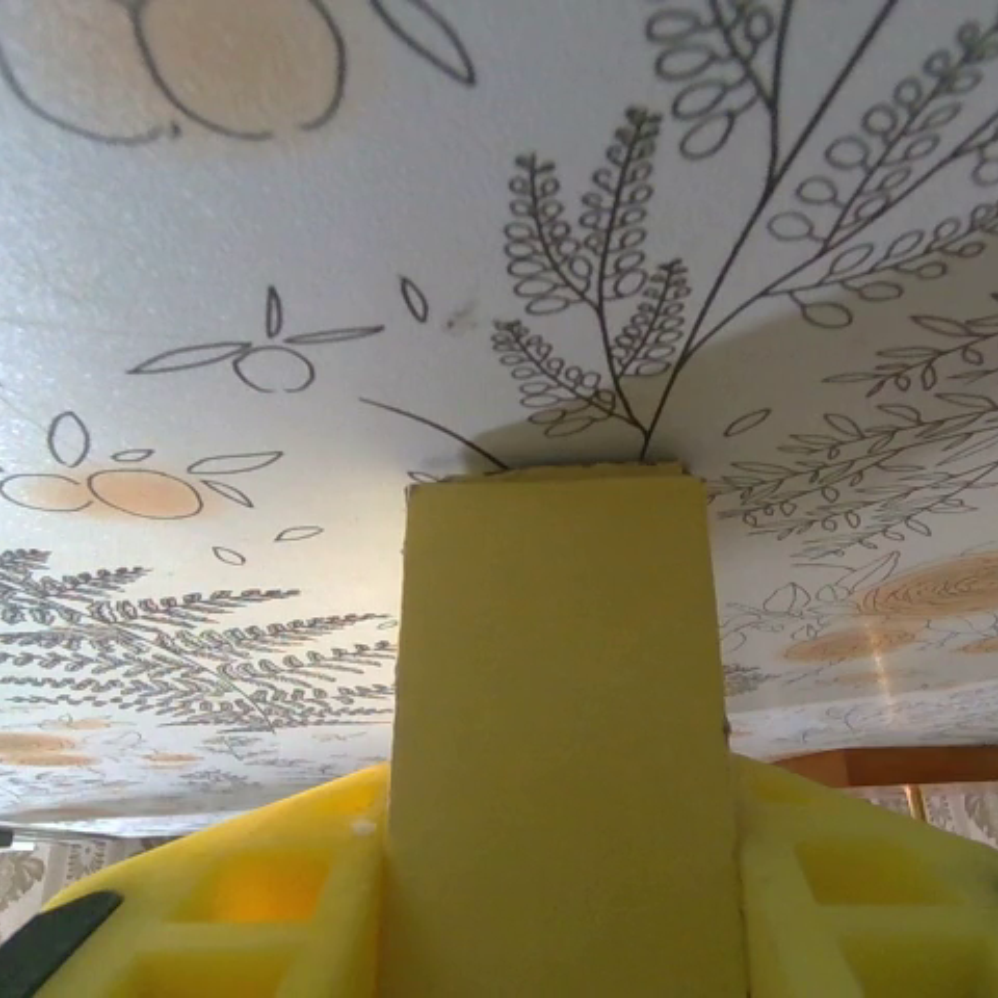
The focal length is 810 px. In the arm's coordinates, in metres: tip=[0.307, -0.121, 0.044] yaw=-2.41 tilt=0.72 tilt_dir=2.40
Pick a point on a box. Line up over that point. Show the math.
Box: at (554, 687)
Going straight down, the gripper lands at: (537, 540)
Gap right in the picture ≈ 0.000 m
Gap up in the picture ≈ 0.024 m, after correcting for the viewing angle (in raw pixels, the point is below the landing spot)
Picture right, in the arm's axes = (cos(yaw), sin(yaw)) = (cos(-2.41), sin(-2.41)) = (-0.744, -0.668)
Picture up, in the arm's axes = (-sin(yaw), cos(yaw)) = (0.668, -0.744)
Move = gap right × picture right + gap up × picture up = 0.000 × (-0.744, -0.668) + 0.024 × (0.668, -0.744) = (0.016, -0.018) m
Goal = tip + move = (0.307, -0.121) + (0.016, -0.018) = (0.323, -0.139) m
Length of the move = √(0.016² + (-0.018)²) = 0.024 m
Lined up to begin with (within 0.02 m)? 0.024 ≥ 0.02, so no
